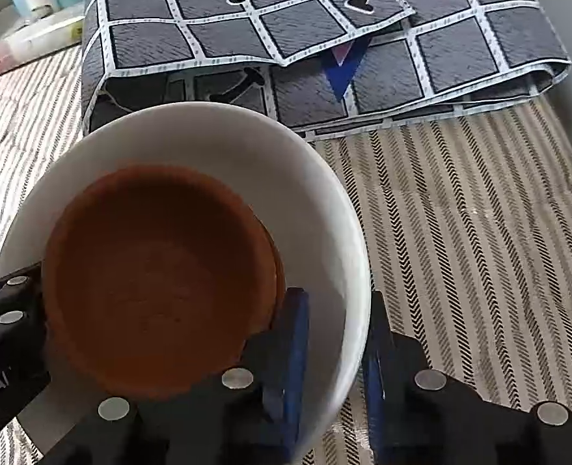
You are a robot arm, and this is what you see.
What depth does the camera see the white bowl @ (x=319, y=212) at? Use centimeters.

11.4 centimeters, roughly.

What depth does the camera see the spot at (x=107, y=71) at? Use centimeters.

14.2 centimeters, roughly.

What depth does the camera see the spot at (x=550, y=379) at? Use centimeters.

12.5 centimeters, roughly.

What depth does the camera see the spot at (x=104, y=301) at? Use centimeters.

12.1 centimeters, roughly.

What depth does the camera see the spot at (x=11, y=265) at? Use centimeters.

11.7 centimeters, roughly.

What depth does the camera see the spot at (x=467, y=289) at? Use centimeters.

14.8 centimeters, roughly.

